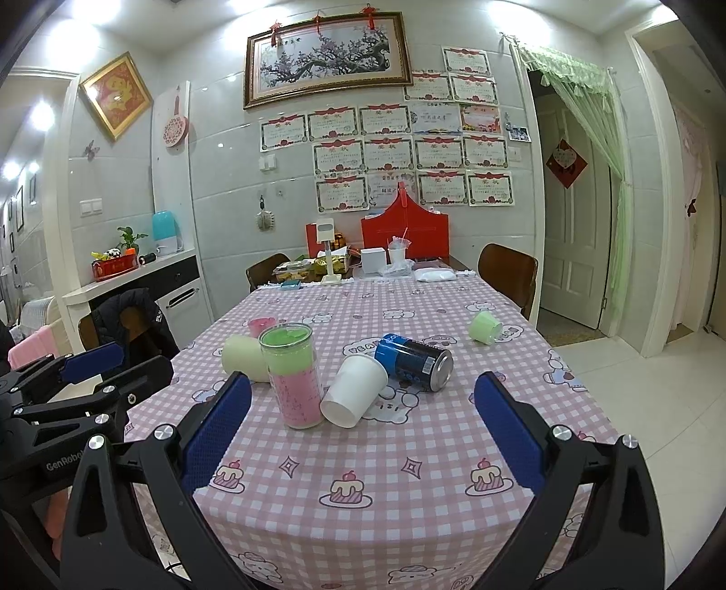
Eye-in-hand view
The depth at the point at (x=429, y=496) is 0.8 ft.
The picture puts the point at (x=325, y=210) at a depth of 4.8 ft.
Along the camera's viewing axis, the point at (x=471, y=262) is 4.9 ft out.
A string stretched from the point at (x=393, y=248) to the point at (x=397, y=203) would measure 0.9 ft.
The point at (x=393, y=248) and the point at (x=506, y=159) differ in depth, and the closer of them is the point at (x=393, y=248).
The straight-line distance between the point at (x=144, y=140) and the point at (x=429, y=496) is 7.4 ft.
